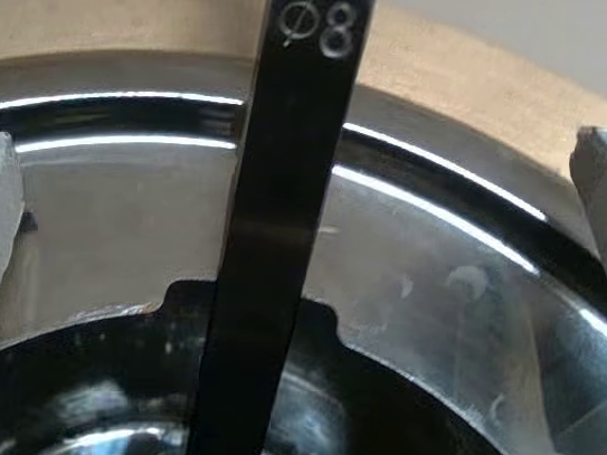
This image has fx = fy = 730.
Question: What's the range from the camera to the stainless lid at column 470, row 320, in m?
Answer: 0.141 m.

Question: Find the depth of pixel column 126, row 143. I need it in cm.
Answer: 15.2 cm.

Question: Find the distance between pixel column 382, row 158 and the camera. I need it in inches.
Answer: 6.1 in.

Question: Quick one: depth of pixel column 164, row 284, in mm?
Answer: 134 mm.

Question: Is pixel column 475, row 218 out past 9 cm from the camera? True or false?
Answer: True.

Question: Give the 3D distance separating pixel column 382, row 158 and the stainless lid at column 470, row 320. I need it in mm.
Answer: 38 mm.

